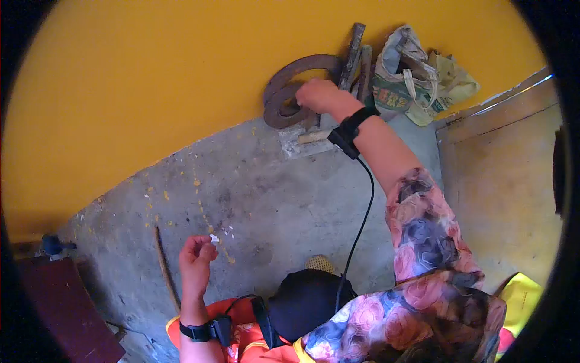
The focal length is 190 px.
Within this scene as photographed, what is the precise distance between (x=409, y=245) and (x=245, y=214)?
1.568ft

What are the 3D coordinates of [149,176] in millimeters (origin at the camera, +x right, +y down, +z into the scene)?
(-482, 14, 535)

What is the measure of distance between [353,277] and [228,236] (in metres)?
0.479

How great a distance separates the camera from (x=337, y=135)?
34.3 cm

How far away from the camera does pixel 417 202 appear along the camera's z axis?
183 millimetres

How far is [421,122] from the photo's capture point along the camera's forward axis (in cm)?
65.0

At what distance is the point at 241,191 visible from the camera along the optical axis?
0.569 m

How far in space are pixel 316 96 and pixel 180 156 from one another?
1.564 feet

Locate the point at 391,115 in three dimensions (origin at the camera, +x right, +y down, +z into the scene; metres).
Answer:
(0.369, -0.200, 0.547)

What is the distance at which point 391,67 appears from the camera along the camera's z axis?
0.403 metres

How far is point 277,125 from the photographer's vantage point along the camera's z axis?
559 mm

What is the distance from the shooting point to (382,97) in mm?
485

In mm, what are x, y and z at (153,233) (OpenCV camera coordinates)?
(-465, 214, 511)

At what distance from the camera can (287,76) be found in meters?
0.406

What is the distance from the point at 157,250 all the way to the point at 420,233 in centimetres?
71.7

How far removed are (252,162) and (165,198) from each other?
331 mm

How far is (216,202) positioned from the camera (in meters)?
0.555

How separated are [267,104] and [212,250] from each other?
37.6 centimetres
